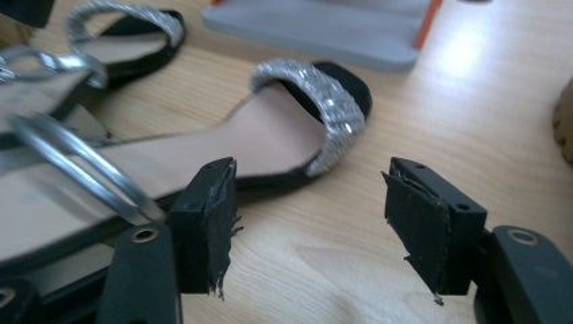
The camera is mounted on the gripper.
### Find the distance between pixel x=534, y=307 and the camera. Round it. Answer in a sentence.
Pixel x=534, y=307 sits about 2 inches away.

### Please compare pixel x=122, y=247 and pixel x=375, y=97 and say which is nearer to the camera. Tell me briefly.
Pixel x=122, y=247.

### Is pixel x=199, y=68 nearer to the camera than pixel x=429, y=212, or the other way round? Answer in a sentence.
Pixel x=429, y=212 is nearer the lens.

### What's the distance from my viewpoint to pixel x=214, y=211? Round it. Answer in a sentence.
I'd estimate 3 inches.

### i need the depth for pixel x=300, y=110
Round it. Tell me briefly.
8 inches, roughly.

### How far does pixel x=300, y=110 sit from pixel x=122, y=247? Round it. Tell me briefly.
Around 6 inches.

